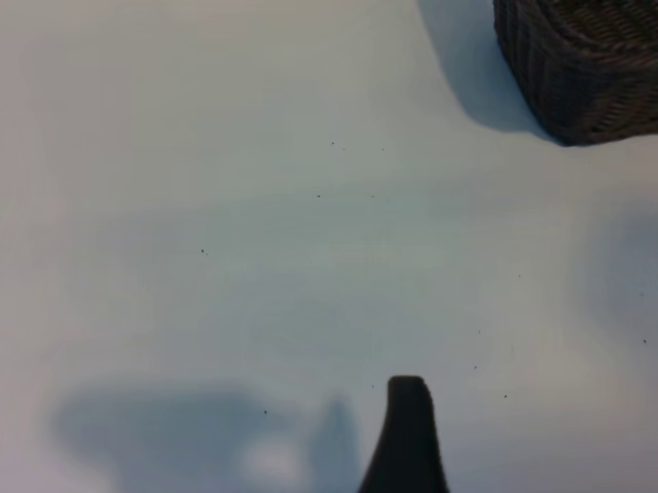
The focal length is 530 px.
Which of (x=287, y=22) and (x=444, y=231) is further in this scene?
(x=287, y=22)

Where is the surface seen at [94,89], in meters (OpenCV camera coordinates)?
(-0.126, -0.075, 0.279)

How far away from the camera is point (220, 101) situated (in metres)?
0.27

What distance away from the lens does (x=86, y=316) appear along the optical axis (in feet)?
0.67

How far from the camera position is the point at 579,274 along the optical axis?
8.43 inches

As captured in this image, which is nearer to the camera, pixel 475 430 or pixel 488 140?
pixel 475 430

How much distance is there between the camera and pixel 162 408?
184mm

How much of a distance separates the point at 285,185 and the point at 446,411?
11.8cm

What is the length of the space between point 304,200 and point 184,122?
7.9 cm

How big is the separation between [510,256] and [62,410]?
17.7 cm

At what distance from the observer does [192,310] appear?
205 millimetres

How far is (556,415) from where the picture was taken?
7.18 inches

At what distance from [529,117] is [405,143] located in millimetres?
64

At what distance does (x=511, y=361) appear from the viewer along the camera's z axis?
0.19m

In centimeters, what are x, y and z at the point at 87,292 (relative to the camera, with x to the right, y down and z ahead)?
(-9.7, 2.3, 20.9)

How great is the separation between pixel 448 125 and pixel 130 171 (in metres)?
0.15

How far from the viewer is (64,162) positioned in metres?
0.25

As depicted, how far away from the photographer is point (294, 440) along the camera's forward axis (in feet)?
0.58

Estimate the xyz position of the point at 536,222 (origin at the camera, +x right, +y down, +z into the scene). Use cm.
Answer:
(8.6, -0.4, 22.9)

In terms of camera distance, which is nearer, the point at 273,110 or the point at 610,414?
the point at 610,414

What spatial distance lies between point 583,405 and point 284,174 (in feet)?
0.50
